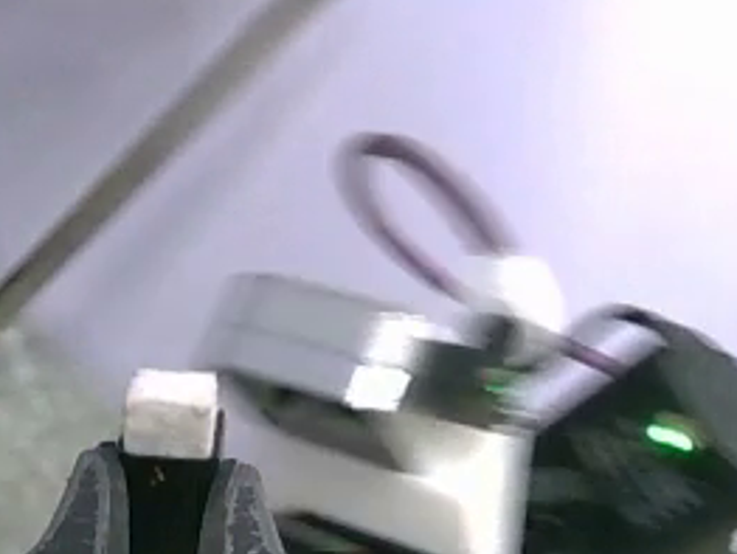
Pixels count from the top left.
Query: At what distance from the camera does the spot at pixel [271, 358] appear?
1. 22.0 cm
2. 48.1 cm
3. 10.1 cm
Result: 1
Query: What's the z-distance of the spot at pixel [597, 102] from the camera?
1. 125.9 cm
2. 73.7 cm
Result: 2
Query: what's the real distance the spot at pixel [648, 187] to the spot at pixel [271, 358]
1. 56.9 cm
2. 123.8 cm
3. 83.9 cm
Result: 1
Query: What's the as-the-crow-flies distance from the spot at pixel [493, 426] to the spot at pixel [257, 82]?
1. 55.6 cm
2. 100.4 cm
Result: 1
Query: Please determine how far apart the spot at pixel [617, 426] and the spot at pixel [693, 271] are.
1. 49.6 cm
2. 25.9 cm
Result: 1
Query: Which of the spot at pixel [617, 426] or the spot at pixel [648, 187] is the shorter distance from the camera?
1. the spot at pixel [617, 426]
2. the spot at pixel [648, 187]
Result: 1
